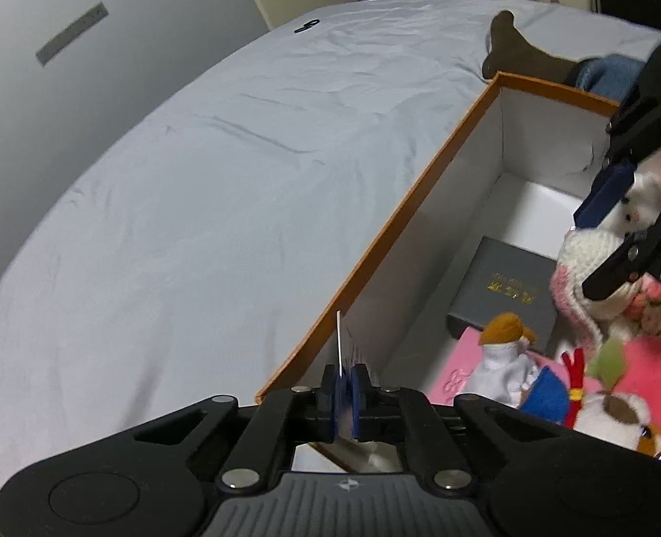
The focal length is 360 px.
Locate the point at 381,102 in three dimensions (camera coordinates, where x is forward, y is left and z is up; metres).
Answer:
(0.494, -0.072, 0.248)

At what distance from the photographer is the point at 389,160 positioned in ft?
1.315

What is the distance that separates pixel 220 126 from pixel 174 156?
109 mm

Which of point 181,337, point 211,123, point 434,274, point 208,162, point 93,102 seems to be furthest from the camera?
point 93,102

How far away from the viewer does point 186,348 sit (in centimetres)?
33.9

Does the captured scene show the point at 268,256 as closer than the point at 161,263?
Yes

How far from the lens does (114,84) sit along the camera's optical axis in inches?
54.34

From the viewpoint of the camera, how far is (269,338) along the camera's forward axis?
31.1cm

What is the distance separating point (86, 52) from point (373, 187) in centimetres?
176.6

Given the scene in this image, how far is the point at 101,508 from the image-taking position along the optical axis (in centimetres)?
4.3

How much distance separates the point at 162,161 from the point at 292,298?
20.42 inches

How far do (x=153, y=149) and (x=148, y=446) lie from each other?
844 millimetres

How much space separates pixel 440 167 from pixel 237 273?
23.7 cm

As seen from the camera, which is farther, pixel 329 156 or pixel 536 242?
pixel 329 156

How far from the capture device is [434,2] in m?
0.822

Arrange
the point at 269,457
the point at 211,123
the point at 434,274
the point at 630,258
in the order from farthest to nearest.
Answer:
the point at 211,123
the point at 434,274
the point at 630,258
the point at 269,457

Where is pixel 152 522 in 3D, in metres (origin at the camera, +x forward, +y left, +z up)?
(0.043, 0.030, -0.041)

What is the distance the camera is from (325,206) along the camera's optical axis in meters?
0.387

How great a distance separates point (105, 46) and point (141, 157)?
116.8 centimetres

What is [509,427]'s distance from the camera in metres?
0.076

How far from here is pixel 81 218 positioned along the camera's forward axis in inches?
27.43

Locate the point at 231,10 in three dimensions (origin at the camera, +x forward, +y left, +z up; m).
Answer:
(1.557, 0.558, 1.419)

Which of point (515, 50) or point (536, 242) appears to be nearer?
point (536, 242)
